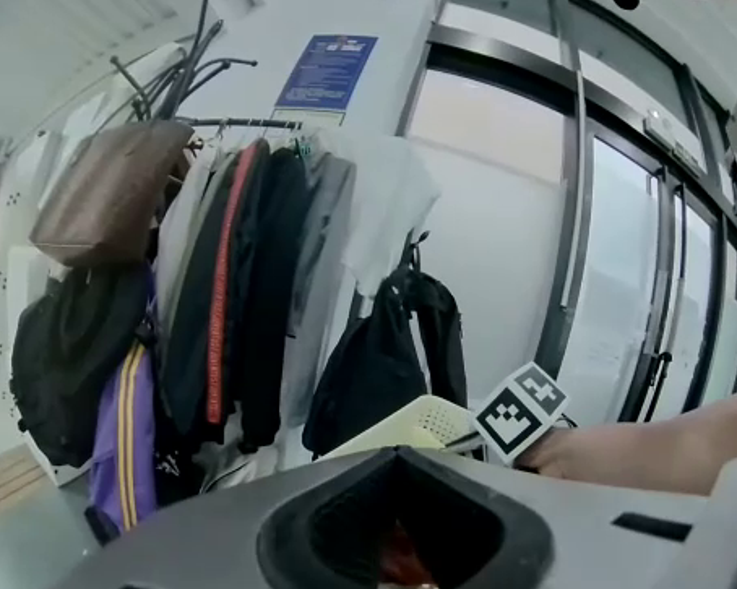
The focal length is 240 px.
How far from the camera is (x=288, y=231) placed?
1.724 ft

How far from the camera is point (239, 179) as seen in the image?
0.476 m

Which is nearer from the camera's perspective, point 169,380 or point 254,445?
point 169,380

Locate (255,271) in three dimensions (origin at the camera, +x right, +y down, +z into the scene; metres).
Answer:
(-0.236, -0.051, 0.499)

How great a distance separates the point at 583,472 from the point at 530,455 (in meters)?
0.059

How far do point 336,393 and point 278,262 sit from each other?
31.0 centimetres

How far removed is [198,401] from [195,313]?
0.180 meters

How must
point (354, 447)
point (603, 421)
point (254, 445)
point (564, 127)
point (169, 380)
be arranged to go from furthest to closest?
point (564, 127), point (603, 421), point (254, 445), point (169, 380), point (354, 447)

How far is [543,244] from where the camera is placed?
1.039 meters

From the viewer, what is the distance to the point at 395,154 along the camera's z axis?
651mm

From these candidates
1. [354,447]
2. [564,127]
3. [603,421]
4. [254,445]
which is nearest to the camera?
[354,447]

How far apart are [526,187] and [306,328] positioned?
1.252m

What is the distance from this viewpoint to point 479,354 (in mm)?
1059

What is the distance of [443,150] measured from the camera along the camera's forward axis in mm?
1131

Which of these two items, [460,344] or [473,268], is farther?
[473,268]

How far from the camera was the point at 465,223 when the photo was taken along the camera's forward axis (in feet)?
3.593

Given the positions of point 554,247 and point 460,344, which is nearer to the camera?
point 460,344

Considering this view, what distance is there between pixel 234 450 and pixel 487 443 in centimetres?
75.3

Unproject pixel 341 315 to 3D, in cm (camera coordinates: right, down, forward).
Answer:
(-7.0, 5.4, 63.2)

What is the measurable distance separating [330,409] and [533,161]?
1473mm

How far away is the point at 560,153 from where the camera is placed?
105.9 centimetres

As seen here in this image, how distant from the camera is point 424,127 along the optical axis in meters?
1.150

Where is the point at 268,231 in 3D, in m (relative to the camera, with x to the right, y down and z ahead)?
(-0.213, -0.138, 0.511)
